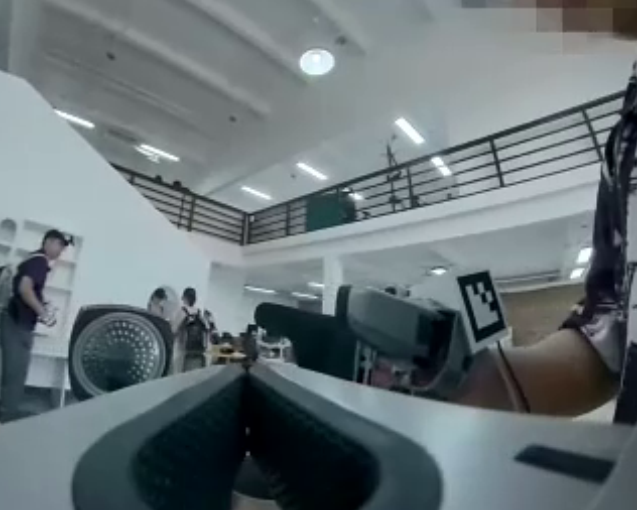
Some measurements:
Input: From the viewpoint of this shot, is point 61,369 under 5 m away?
Output: yes
Input: Depth check: is point 150,329 in front of point 452,174 from the camera's point of view?
Output: yes
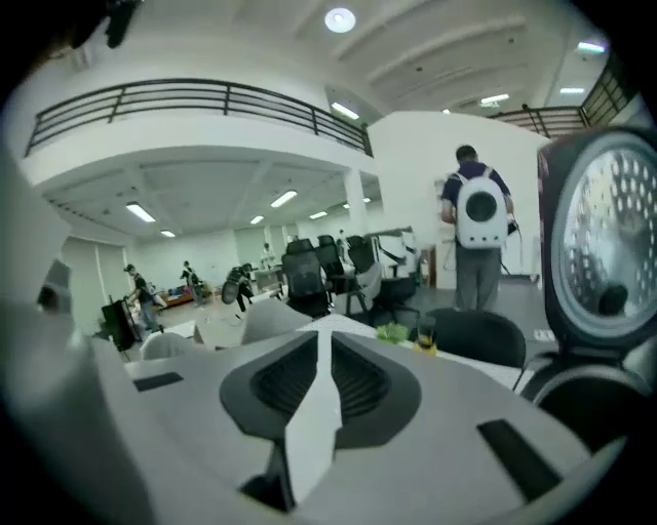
Input: From the viewpoint of this shot, is point 426,221 under 1.5 m away?
Output: no
Input: Depth check: is point 238,196 in front of point 317,157 from the camera's point of view?
Output: no
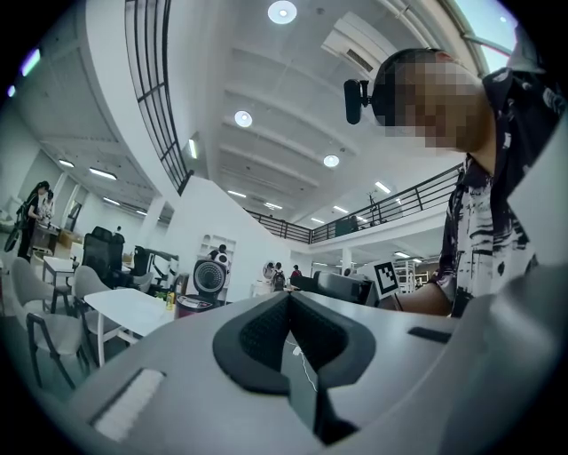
Input: From the viewpoint of this shot, is point 328,214 under 20 m away?
Output: yes
Input: Depth check: is point 184,230 in front of point 169,276 from the camera's point of view?
Output: no
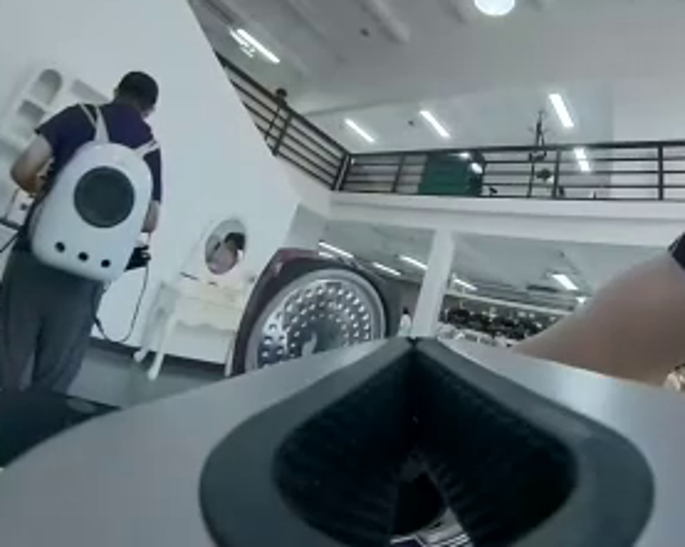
Input: From the viewpoint of this shot, is point 216,204 under 9 m away?
Output: yes
Input: Depth check: is point 119,25 in front of point 184,236 from the camera's point of view?
Output: yes
